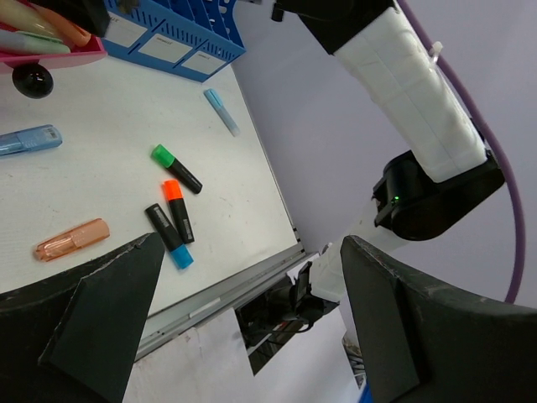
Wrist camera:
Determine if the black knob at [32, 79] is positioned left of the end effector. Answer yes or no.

Yes

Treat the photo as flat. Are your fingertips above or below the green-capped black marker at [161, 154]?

In the photo, the fingertips are below the green-capped black marker at [161, 154].

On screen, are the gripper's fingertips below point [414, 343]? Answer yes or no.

No.

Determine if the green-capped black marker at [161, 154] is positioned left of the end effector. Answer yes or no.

Yes

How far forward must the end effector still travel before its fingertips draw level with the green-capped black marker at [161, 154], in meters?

Approximately 0.315 m.

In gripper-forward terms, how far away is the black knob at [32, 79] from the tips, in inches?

Something like 7.1 in.

